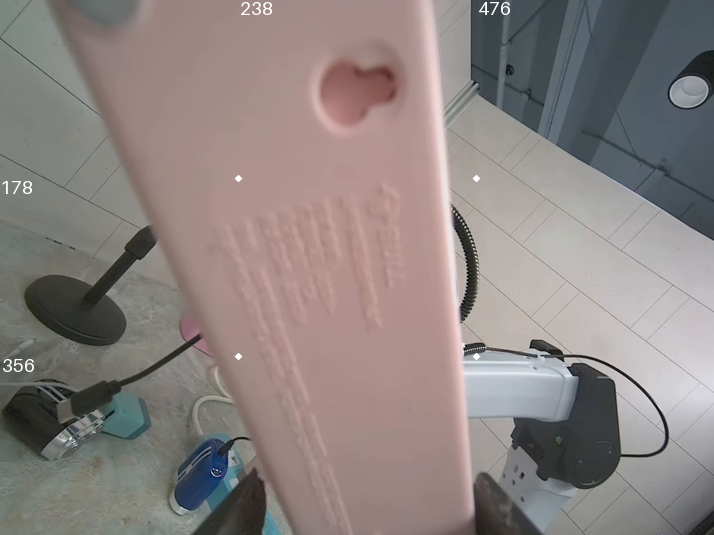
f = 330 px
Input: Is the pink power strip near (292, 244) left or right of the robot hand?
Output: left
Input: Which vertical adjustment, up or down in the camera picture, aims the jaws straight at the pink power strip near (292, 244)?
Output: up
